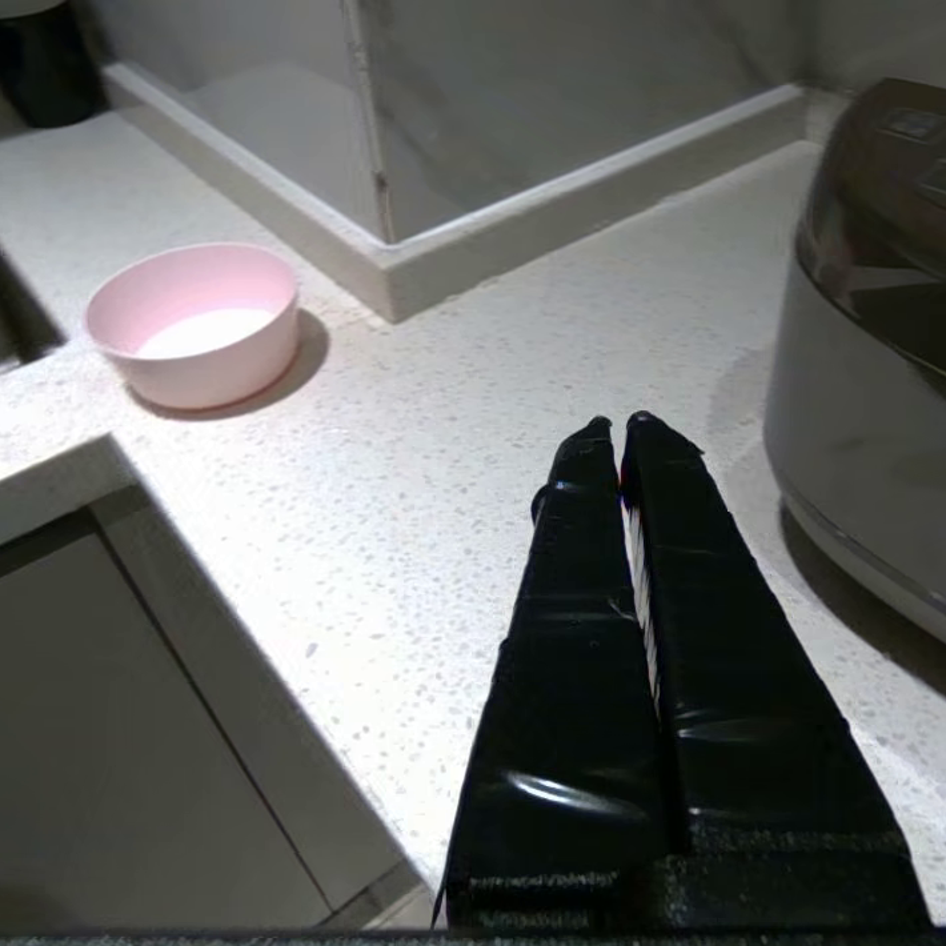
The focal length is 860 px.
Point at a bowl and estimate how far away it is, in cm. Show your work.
Pixel: (192, 311)
Edge pixels: (93, 343), (296, 312)
Size in pixels = √((296 − 93)² + (343 − 312)²) = 205 px
True size ≈ 11.9 cm
Depth = focal length × true size ÷ size in pixels = 860 × 11.9 ÷ 205 = 49.9 cm
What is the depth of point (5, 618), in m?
0.505
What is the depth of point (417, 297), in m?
0.538
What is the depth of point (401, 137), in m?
0.492
